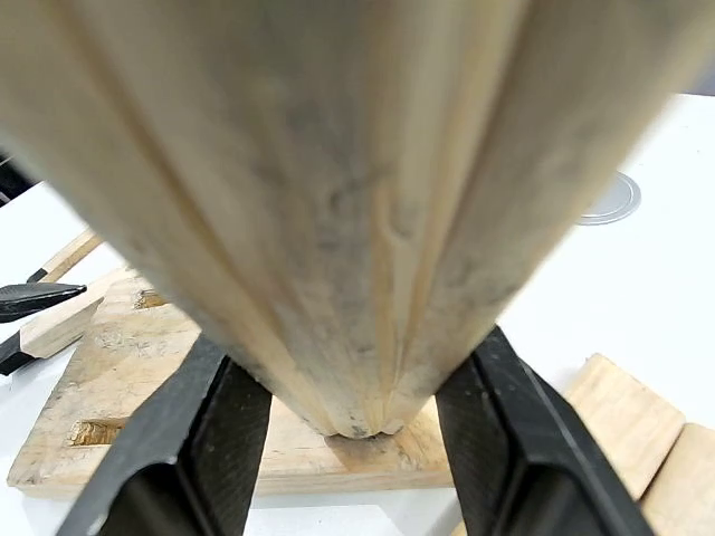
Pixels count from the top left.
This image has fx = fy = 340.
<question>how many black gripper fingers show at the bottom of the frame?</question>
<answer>Two black gripper fingers are visible.</answer>
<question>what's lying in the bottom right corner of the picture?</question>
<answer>light wooden pieces</answer>
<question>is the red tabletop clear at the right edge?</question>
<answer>the tabletop is white, not red</answer>
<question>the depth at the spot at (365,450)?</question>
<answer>4.6 in</answer>
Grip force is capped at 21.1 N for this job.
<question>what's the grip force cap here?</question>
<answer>21.1 N</answer>
